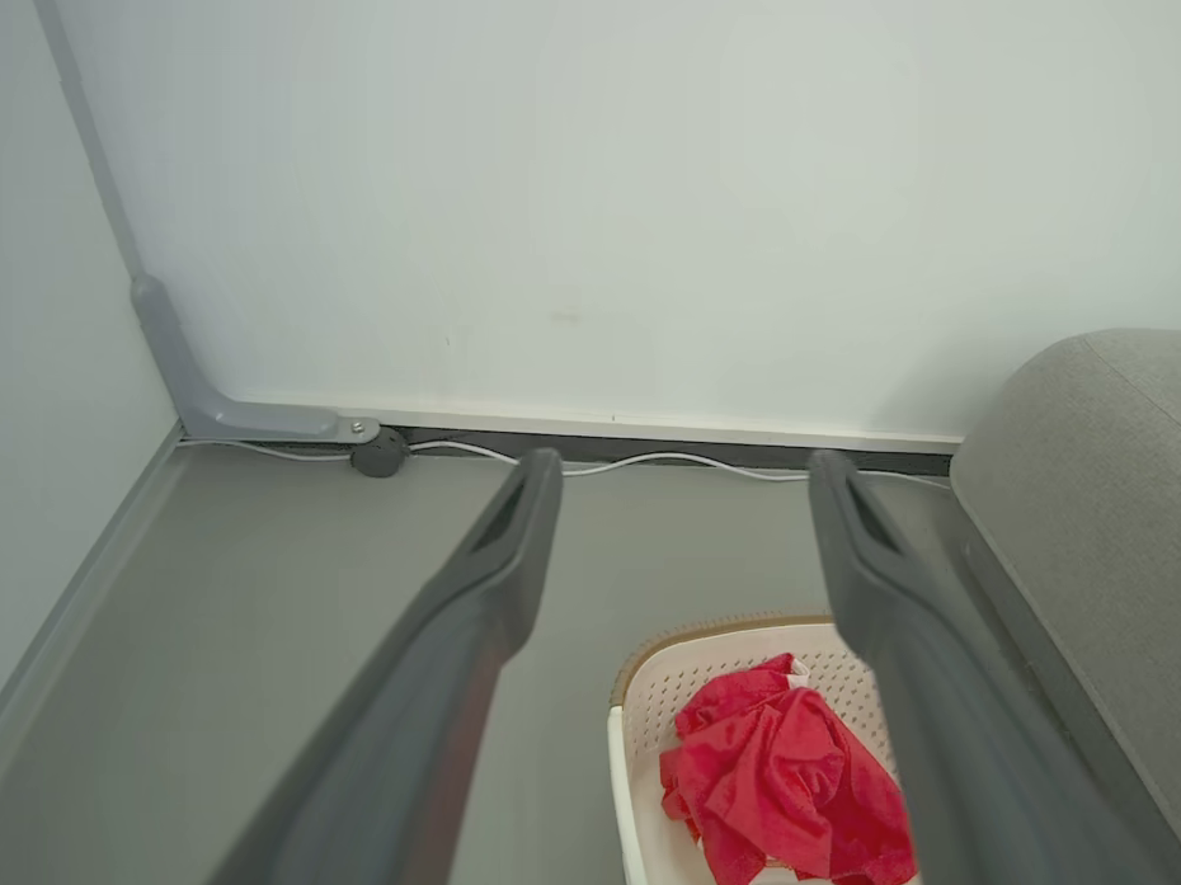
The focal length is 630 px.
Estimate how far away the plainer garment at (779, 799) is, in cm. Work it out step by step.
Actual span ≈ 13.1 cm
Opposite edges: (703, 851), (861, 745)
Span in the image = √((861 − 703)² + (851 − 745)²) = 190 px
Distance from the camera = focal length × actual span ÷ span in the image = 630 × 13.1 ÷ 190 = 43.4 cm
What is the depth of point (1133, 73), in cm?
53.0
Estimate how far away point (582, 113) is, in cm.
49.8
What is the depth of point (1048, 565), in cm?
53.7
